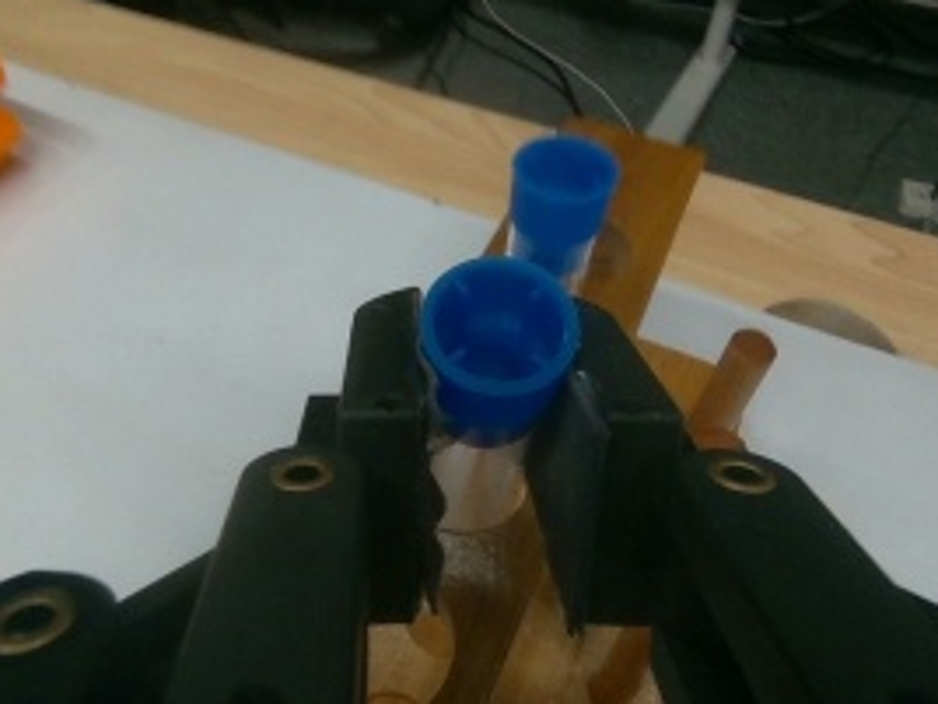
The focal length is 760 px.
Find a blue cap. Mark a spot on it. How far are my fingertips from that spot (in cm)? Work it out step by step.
Where the fingertips would meet: pixel (461, 362), depth ≈ 11.2 cm
Blue cap: pixel (565, 169), depth ≈ 11.9 cm
Forward = object depth − fingertip depth = 11.9 − 11.2 = 0.7 cm
Right of the fingertips ≈ 1.7 cm
Down from the fingertips ≈ -3.0 cm
Distance = √(forward² + right² + down²) = √(0.7² + 1.7² + (-3.0)²) = 3.5 cm
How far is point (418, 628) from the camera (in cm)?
10.2
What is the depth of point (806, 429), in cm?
23.0
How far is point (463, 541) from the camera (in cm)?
9.9
